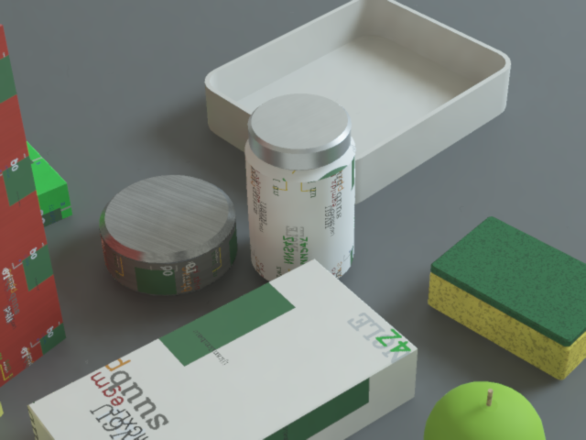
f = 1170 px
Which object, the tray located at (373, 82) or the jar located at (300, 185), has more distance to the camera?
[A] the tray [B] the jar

A

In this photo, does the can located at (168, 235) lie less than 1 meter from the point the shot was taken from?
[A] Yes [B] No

A

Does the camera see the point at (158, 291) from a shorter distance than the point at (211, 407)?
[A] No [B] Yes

A

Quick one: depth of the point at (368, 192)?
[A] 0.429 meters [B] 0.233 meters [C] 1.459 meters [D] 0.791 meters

D

